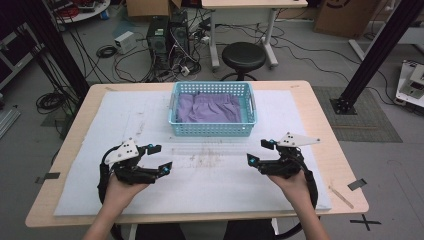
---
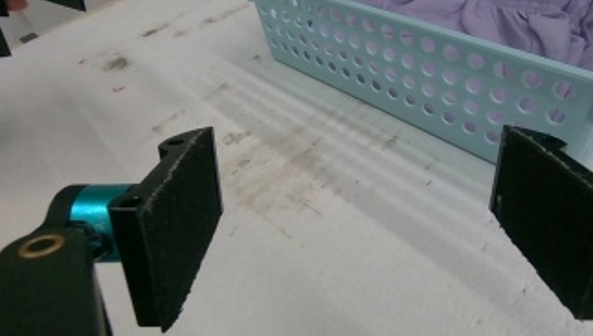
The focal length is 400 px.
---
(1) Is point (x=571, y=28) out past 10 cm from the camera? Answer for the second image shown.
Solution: Yes.
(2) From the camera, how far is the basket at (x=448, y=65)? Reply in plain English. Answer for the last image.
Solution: The basket at (x=448, y=65) sits about 22.0 cm away.
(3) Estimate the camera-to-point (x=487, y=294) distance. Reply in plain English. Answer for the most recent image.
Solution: Approximately 18.5 cm.
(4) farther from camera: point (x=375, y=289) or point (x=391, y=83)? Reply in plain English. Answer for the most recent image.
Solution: Point (x=391, y=83), by depth.
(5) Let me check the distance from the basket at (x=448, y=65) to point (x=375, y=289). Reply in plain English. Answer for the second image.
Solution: Around 13.0 cm, point to point.
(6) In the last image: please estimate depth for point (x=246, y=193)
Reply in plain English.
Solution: 26.4 cm, roughly.
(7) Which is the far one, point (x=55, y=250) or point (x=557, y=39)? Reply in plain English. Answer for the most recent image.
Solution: Point (x=557, y=39), by depth.
